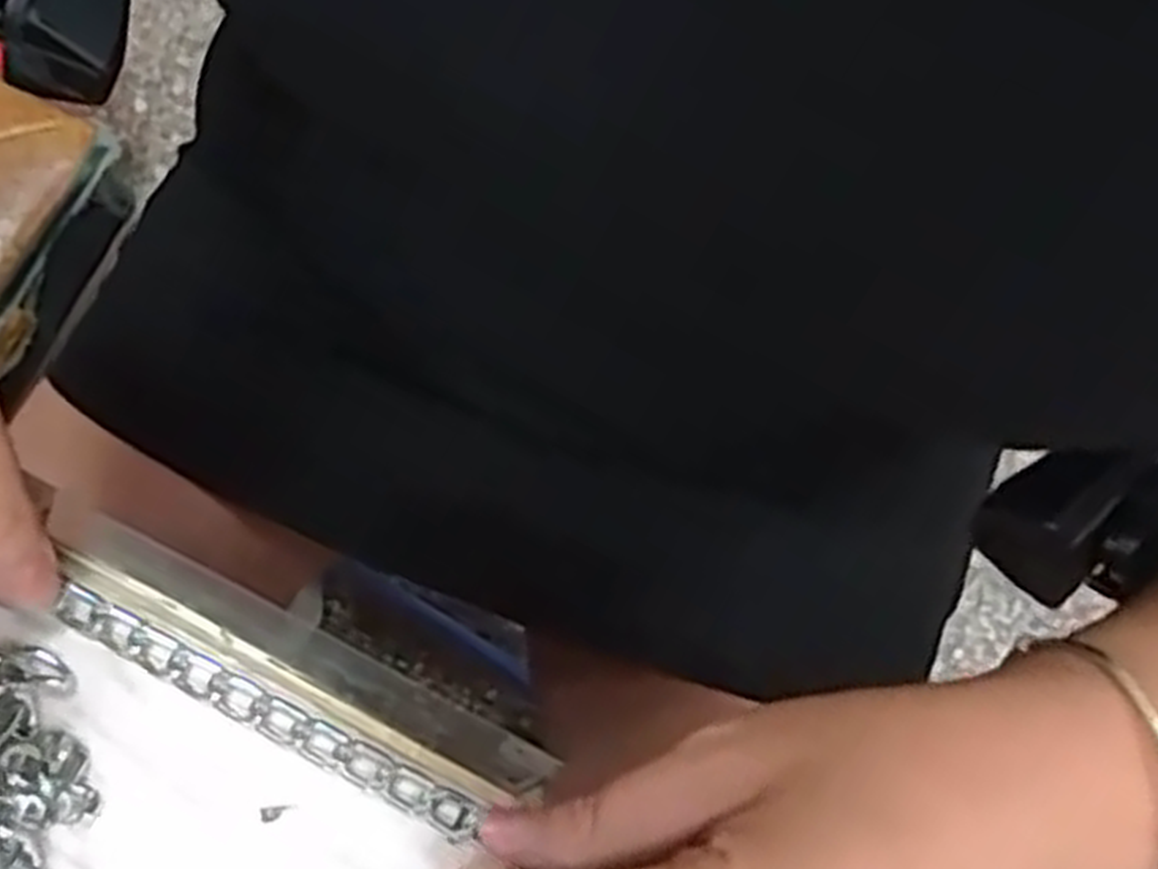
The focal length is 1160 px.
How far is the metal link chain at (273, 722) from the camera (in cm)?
30.3
